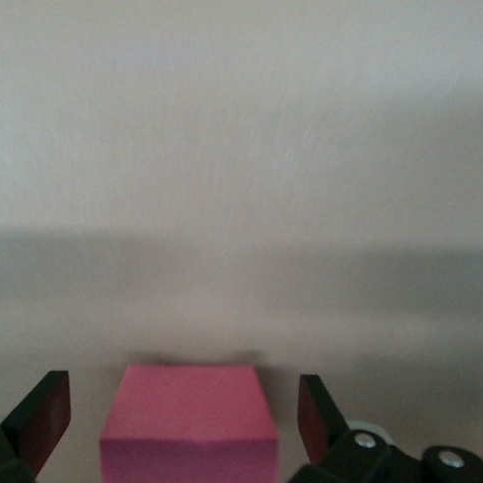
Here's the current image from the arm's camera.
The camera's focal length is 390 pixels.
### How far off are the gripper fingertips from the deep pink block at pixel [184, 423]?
Something like 2.9 cm.

